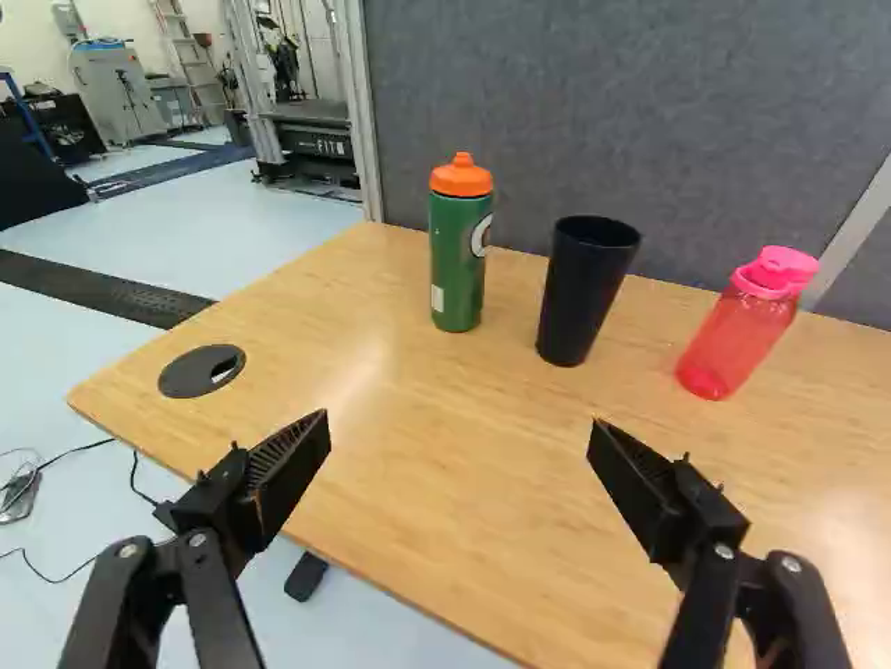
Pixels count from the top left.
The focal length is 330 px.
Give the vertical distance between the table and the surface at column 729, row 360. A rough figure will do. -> about 6 centimeters
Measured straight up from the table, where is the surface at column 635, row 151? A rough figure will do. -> about 19 centimeters
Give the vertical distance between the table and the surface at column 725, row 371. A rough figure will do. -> about 5 centimeters
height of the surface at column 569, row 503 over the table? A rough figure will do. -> about 0 centimeters
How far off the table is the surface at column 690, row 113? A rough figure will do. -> about 25 centimeters
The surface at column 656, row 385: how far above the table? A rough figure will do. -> about 0 centimeters
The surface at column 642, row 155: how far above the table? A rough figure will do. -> about 19 centimeters
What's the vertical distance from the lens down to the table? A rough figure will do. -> about 30 centimeters
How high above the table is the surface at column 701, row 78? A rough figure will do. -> about 29 centimeters
